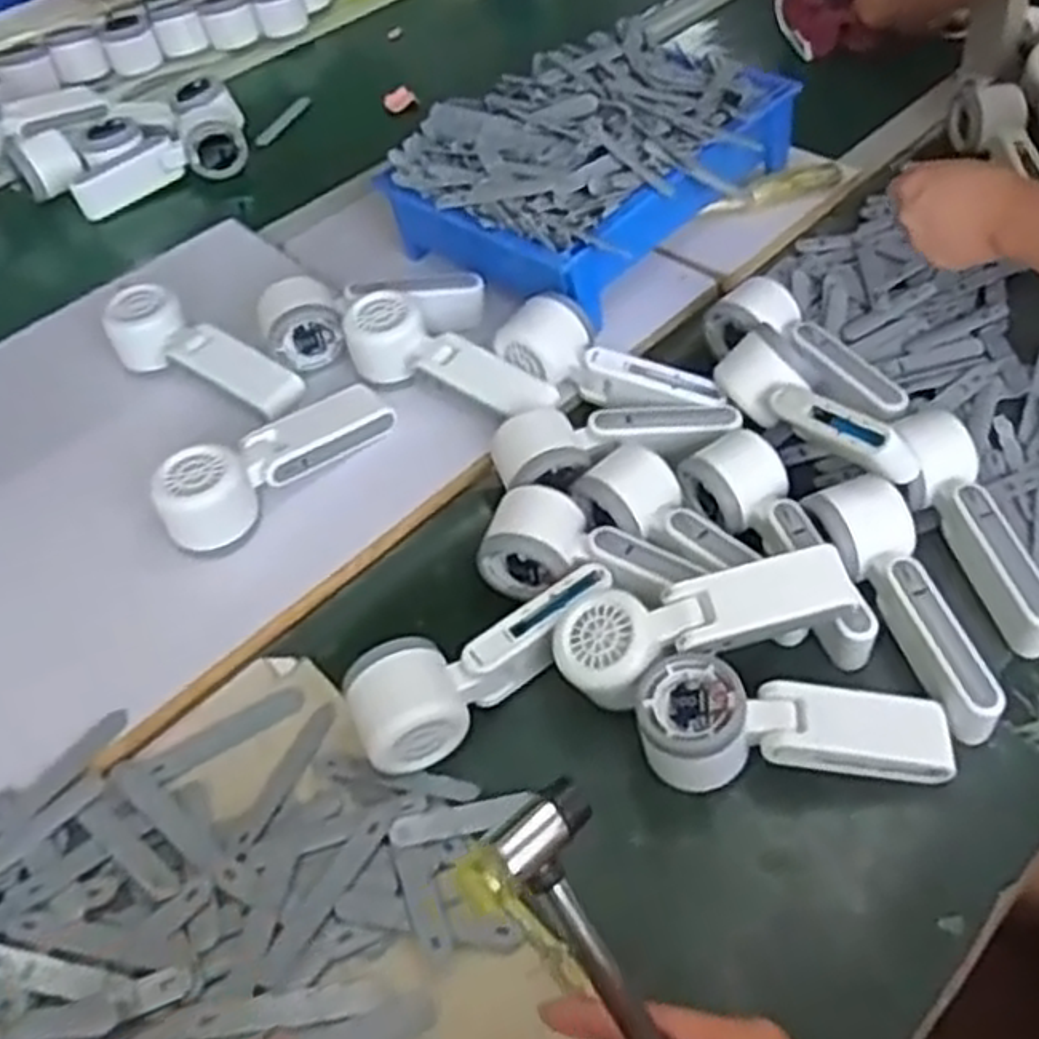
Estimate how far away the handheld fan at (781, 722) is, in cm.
57.5
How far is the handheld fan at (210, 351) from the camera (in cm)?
79.4
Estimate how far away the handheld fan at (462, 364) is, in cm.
75.9
